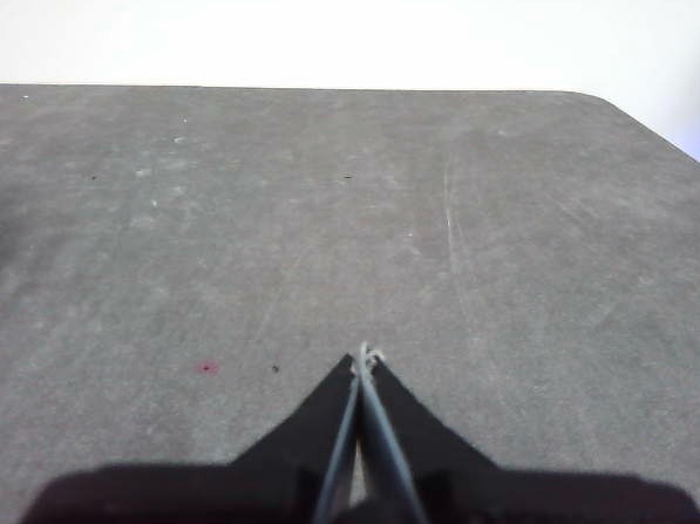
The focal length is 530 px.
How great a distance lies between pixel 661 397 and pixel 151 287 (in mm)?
312

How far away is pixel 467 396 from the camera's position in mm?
281

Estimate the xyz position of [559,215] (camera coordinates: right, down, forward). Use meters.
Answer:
(0.182, -0.041, 0.453)

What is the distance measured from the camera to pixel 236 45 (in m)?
0.681

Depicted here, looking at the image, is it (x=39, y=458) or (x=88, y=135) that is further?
(x=88, y=135)

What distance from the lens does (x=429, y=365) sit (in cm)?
30.0

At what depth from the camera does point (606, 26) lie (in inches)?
26.86

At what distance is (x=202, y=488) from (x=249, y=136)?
1.823 feet

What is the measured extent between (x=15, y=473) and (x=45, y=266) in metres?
0.167

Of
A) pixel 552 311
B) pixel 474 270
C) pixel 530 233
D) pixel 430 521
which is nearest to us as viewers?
pixel 430 521

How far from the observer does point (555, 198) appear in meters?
0.479

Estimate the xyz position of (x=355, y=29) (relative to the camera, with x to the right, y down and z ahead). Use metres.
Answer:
(0.008, -0.296, 0.675)

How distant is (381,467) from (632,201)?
468mm

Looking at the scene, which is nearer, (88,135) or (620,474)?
(620,474)

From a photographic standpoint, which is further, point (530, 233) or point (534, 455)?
point (530, 233)

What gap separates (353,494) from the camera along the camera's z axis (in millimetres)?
232

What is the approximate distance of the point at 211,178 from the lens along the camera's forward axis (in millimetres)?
488

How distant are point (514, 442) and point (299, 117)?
483 millimetres

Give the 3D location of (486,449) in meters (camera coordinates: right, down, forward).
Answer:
(0.066, 0.091, 0.254)

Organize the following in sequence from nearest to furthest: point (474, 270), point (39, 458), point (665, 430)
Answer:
1. point (39, 458)
2. point (665, 430)
3. point (474, 270)

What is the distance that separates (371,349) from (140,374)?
0.126 metres

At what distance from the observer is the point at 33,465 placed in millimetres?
240

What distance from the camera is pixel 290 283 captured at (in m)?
0.360
